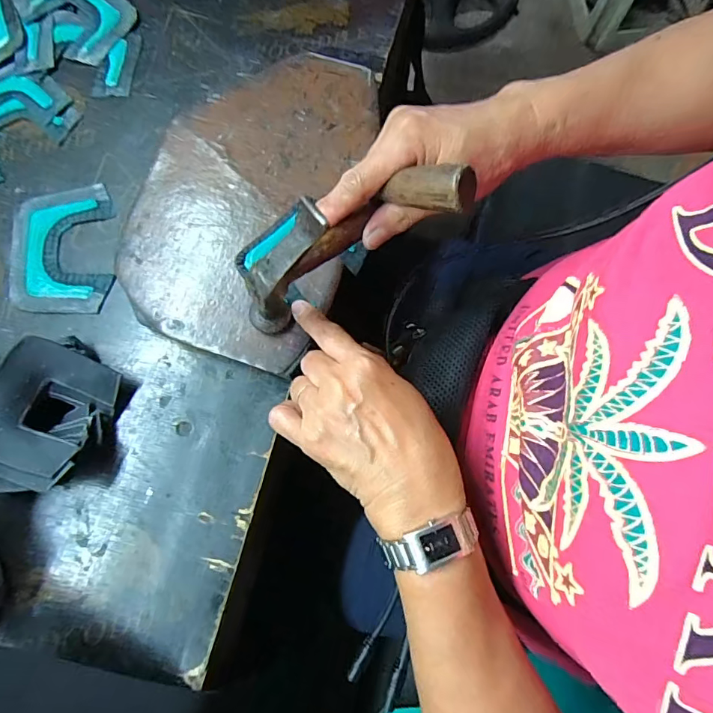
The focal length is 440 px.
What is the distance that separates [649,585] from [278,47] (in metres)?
0.484

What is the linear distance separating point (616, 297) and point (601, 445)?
6.7 cm

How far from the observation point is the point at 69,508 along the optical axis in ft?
1.010

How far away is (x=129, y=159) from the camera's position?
1.237ft

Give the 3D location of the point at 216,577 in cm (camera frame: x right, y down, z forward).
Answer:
(-9.4, 14.9, 29.8)

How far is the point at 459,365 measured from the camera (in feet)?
1.160

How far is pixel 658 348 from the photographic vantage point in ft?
0.604

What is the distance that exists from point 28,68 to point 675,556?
0.577 m

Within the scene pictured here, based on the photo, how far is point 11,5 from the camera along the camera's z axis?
40.3cm

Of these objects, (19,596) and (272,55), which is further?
(272,55)

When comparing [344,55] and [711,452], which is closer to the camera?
[711,452]

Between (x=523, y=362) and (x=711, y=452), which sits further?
(x=523, y=362)

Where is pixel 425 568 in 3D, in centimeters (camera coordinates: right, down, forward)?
(3.6, 11.1, 23.1)

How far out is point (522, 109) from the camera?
0.269 metres

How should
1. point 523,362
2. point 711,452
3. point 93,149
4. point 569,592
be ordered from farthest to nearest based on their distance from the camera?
point 93,149, point 523,362, point 569,592, point 711,452

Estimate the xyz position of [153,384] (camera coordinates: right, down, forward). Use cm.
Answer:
(-15.3, 2.1, 33.2)

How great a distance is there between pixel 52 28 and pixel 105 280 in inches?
10.22

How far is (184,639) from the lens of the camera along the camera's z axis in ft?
0.945

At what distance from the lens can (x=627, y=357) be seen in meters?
0.192

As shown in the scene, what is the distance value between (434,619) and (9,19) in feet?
1.955

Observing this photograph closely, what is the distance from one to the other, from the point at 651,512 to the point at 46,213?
454mm

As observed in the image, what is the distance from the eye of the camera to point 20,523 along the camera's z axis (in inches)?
12.00

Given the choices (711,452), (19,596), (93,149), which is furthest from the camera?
(93,149)
